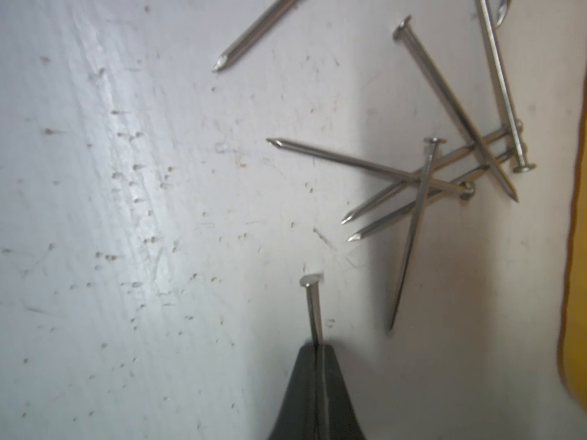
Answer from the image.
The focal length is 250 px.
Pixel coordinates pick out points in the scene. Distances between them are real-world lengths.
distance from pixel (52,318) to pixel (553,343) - 19.7 cm
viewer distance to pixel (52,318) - 8.4 cm
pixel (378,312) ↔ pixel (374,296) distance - 0.7 cm
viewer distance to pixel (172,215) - 8.1 cm
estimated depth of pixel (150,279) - 8.4 cm
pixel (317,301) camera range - 9.0 cm
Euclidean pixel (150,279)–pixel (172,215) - 2.1 cm
